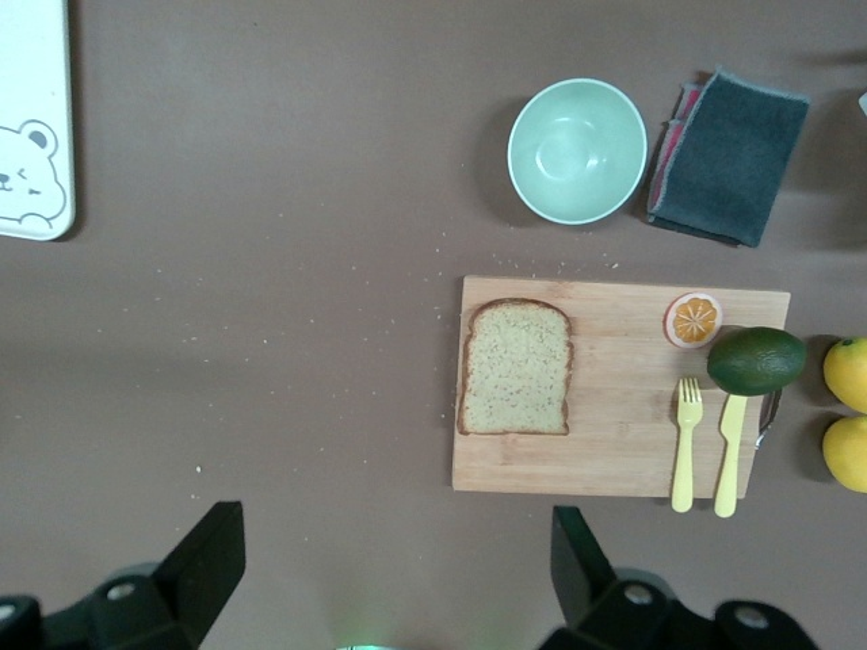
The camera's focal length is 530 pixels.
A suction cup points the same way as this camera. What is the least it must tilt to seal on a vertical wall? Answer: Roughly 75 deg
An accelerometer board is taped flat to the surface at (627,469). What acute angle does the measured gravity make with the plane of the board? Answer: Roughly 89 deg
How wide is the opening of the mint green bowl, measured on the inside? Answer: Roughly 10.7 cm
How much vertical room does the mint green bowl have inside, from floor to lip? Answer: Roughly 4.2 cm
